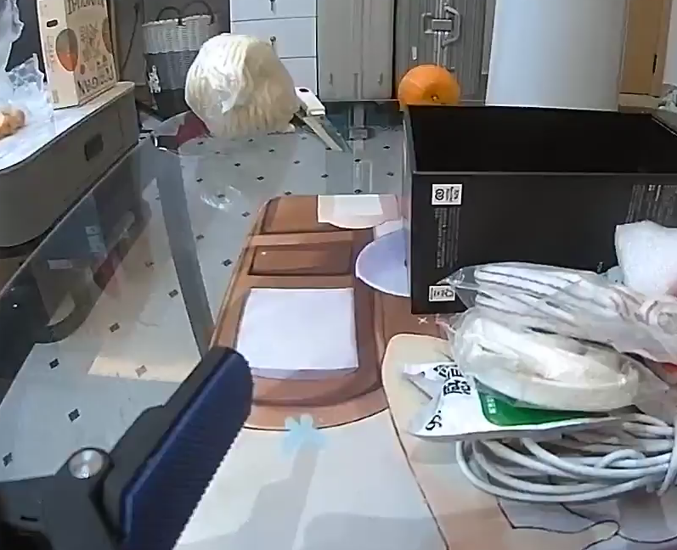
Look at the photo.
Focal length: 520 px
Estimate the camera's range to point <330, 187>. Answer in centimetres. 39.6 cm
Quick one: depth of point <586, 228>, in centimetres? 22.1 cm
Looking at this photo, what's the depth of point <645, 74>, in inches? 88.9 in
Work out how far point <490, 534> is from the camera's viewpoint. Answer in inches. 5.9 in
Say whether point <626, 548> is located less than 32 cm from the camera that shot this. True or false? true
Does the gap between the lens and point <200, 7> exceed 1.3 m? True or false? true
